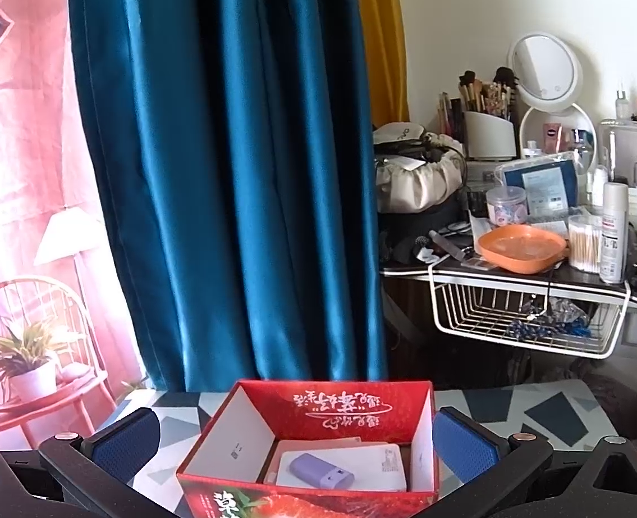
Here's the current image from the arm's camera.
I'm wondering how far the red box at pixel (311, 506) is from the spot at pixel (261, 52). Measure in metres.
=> 0.638m
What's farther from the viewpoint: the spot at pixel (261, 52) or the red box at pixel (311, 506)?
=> the spot at pixel (261, 52)
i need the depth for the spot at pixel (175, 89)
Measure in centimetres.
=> 57.5cm
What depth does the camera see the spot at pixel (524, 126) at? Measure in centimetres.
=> 93.2cm
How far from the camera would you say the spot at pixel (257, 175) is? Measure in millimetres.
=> 661mm
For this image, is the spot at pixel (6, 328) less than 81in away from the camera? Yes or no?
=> yes
